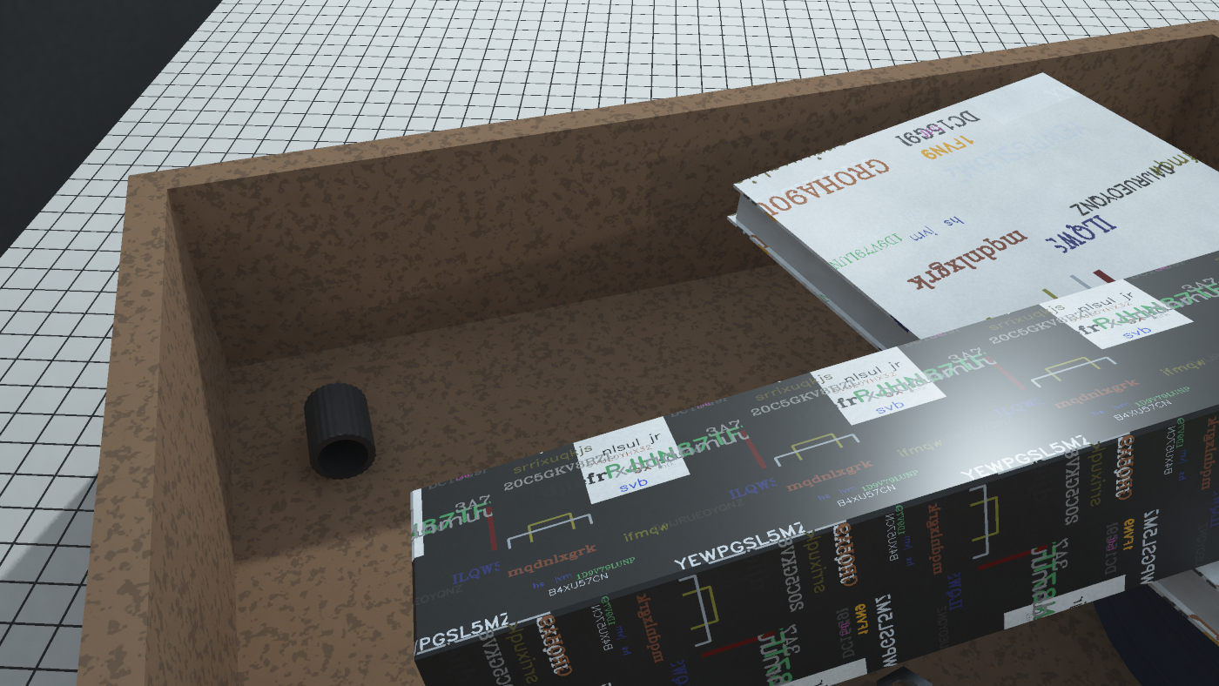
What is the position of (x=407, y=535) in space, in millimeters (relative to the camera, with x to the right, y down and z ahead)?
(-58, 56, 283)

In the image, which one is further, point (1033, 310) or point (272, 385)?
point (272, 385)

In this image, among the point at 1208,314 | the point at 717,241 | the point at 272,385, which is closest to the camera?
the point at 1208,314

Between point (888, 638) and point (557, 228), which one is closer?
point (888, 638)

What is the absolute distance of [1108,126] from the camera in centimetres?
31.6

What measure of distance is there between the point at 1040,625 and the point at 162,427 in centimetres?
22.7

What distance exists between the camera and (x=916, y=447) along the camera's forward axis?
0.602 ft

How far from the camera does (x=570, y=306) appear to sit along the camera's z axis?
0.361m

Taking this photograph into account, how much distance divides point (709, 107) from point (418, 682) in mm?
200

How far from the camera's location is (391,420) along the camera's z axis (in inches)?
12.48

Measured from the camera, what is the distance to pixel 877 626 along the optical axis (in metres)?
0.183

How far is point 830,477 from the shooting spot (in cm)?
18.1

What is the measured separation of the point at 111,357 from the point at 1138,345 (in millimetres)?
227

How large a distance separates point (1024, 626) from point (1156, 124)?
9.42 inches

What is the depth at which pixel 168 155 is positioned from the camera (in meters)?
0.446

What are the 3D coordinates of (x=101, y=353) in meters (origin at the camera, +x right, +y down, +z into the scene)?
(-0.179, 0.004, 0.345)

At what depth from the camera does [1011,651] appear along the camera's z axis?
0.840 feet
